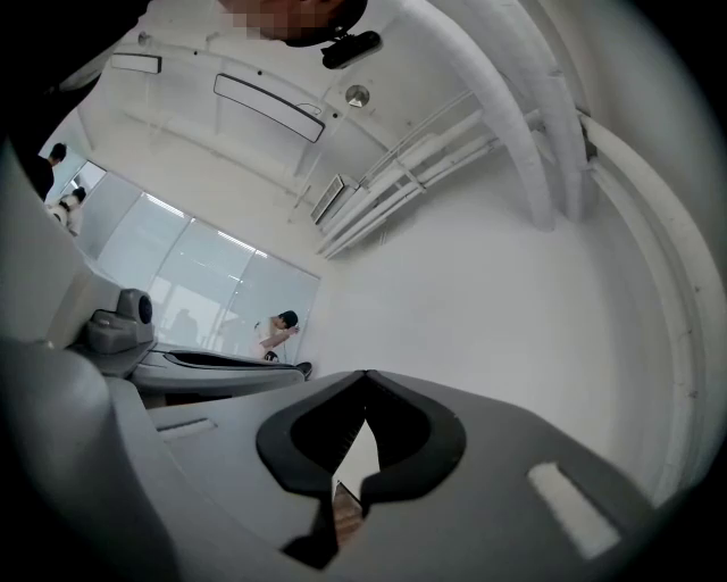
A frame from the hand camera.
Operator: What's the extra depth of the spot at (260, 177) beyond the spot at (252, 154)?
a. 47 cm
b. 32 cm
Robot: a
Operator: How far off is the spot at (410, 163) from whoever took this picture?
a. 325 cm
b. 205 cm
c. 514 cm
d. 129 cm
Robot: d
Operator: Which one's nearer, the spot at (268, 185) or the spot at (434, 240)?
a. the spot at (434, 240)
b. the spot at (268, 185)
Robot: a
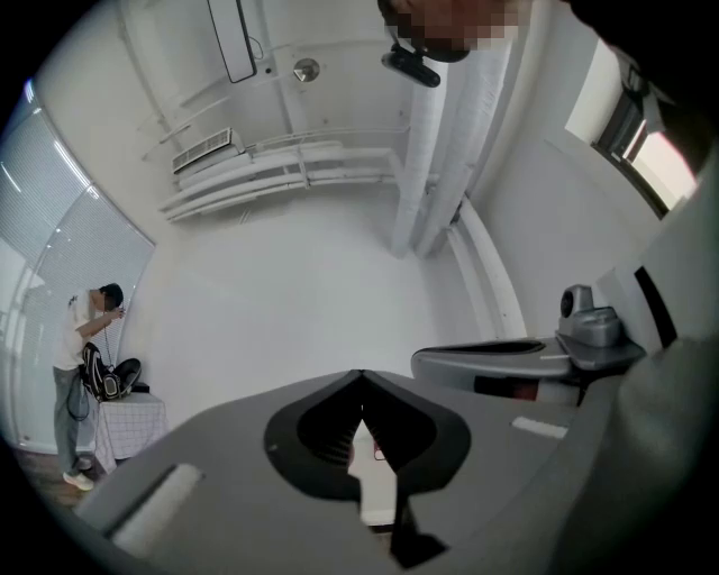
Operator: What's the extra depth of the spot at (460, 279) beyond the spot at (436, 210)?
a. 58 cm
b. 32 cm
c. 109 cm
Robot: b
Operator: How far off is the spot at (380, 357) from whoever took this picture?
a. 60 cm
b. 102 cm
Robot: b
Operator: Which one's nearer, the spot at (422, 312) or the spot at (501, 273)?
a. the spot at (422, 312)
b. the spot at (501, 273)
Robot: b
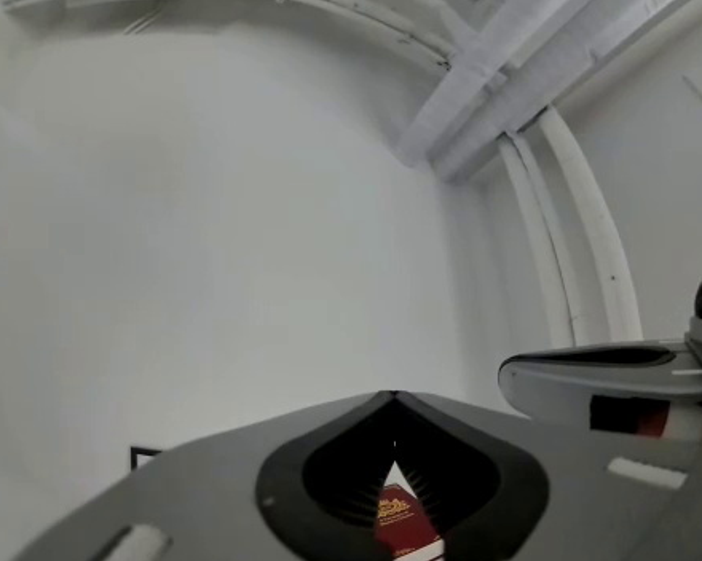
Operator: How far off is the spot at (496, 150) from whoever took this picture?
a. 88 cm
b. 168 cm
c. 46 cm
Robot: a
